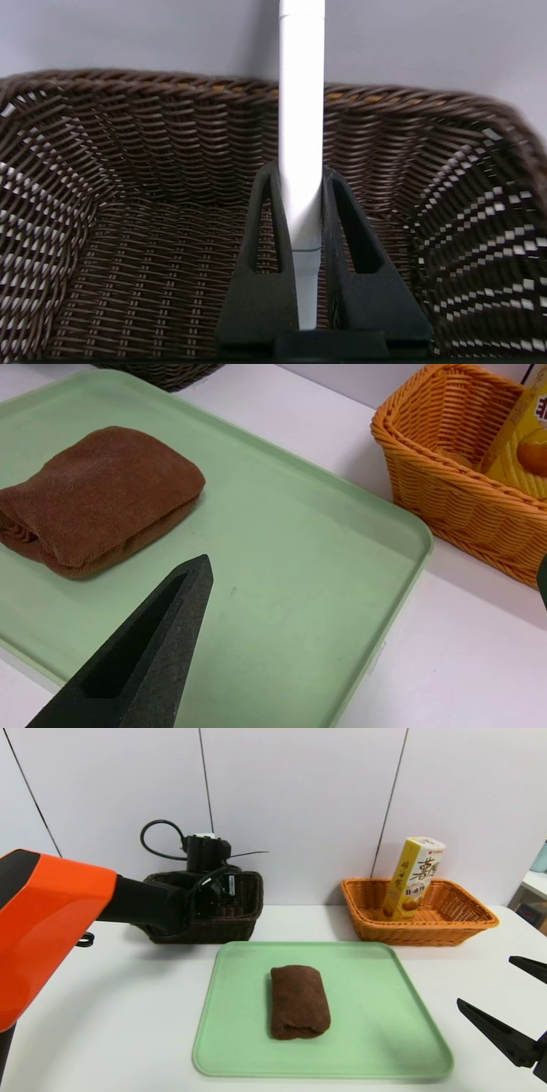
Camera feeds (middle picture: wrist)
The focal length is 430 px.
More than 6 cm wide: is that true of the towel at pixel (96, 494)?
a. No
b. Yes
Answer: b
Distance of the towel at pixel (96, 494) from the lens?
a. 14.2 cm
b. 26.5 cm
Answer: b
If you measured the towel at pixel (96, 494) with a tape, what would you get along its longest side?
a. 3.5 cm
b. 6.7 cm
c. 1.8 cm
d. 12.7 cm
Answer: d
